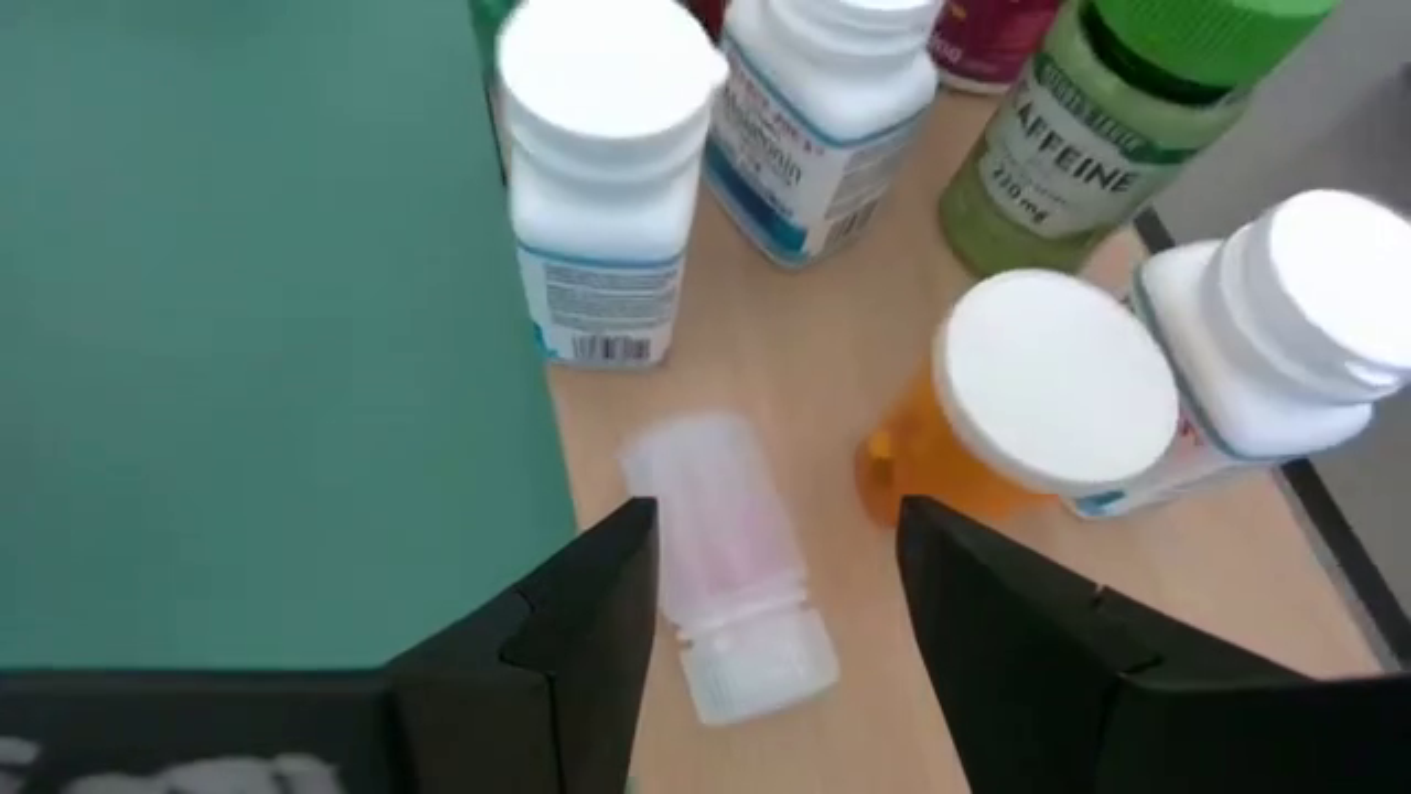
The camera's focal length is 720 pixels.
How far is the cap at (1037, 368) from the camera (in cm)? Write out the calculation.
Physical size ≈ 4.4 cm
Edges: (965, 296), (1141, 472)
Apparent size = sqrt((1141 - 965)^2 + (472 - 296)^2) = 249 px
Distance = focal length * physical size / apparent size = 720 * 4.4 / 249 = 12.7 cm
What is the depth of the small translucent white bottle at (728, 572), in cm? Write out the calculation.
Physical size ≈ 7.3 cm
Edges: (677, 421), (774, 709)
Apparent size = sqrt((774 - 677)^2 + (709 - 421)^2) = 304 px
Distance = focal length * physical size / apparent size = 720 * 7.3 / 304 = 17.3 cm
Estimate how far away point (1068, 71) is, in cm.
16.3
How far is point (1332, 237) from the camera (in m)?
0.129
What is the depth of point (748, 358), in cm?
20.0
